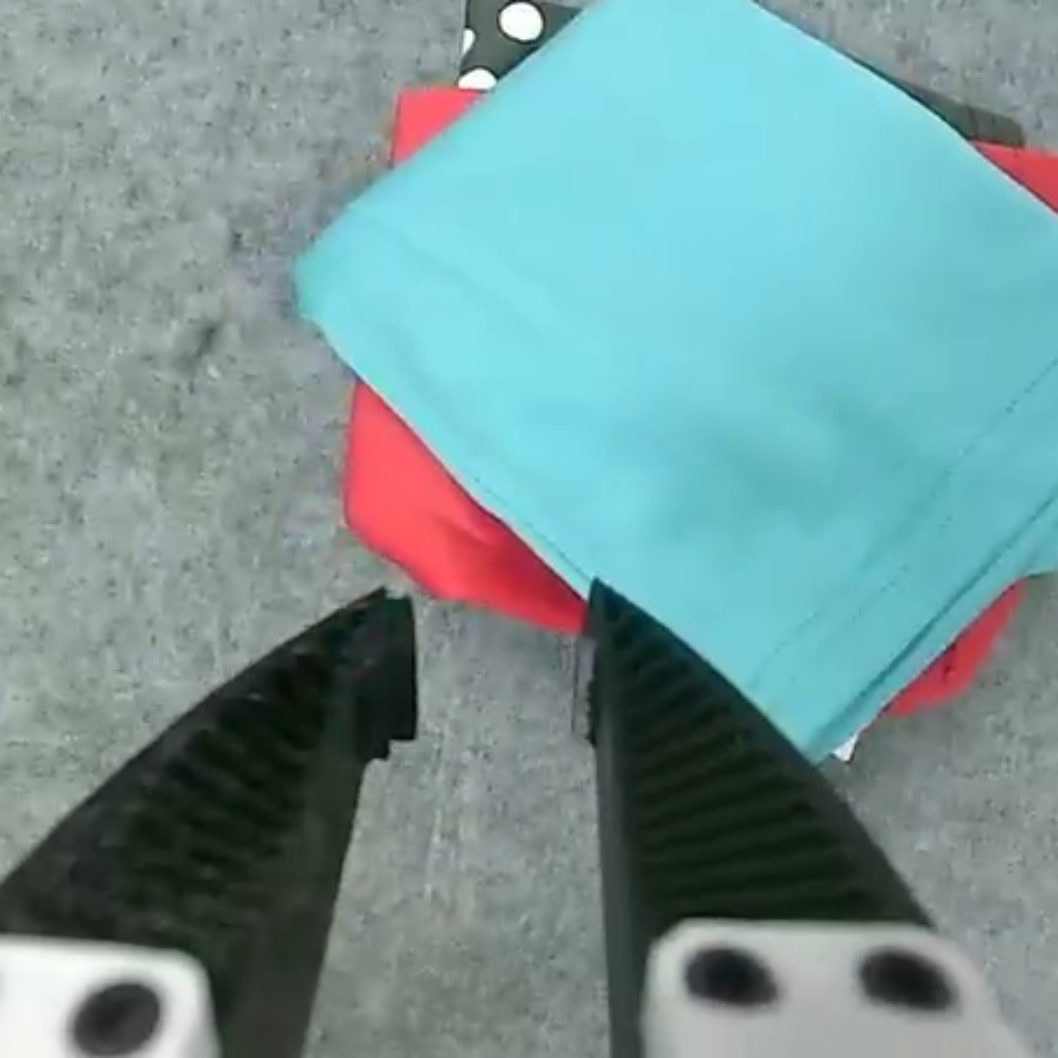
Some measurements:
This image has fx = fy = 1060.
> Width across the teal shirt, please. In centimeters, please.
Around 16.7 centimetres.
